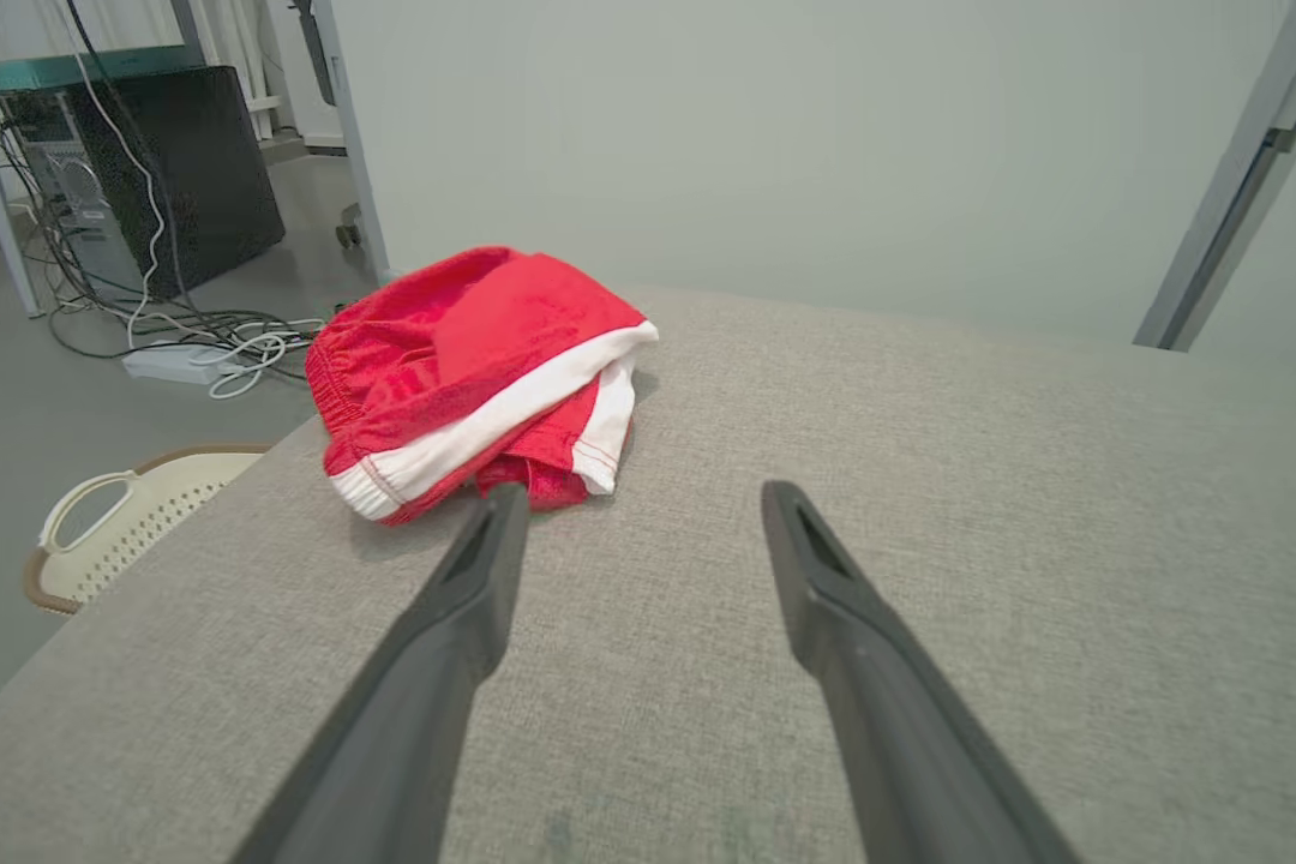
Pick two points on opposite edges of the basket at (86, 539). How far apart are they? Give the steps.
Physical span: about 22.7 cm
Endpoints: (24, 592), (198, 447)
Apparent span = sqrt((198 - 24)^2 + (592 - 447)^2) = 226 px
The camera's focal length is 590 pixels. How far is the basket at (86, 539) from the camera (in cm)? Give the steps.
Distance = focal length * physical span / apparent span = 590 * 22.7 / 226 = 59.3 cm
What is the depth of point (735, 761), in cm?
16.7
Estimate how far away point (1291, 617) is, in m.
0.195
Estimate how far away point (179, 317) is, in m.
1.341
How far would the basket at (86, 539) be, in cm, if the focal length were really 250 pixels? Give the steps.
Distance = focal length * physical span / apparent span = 250 * 22.7 / 226 = 25.1 cm
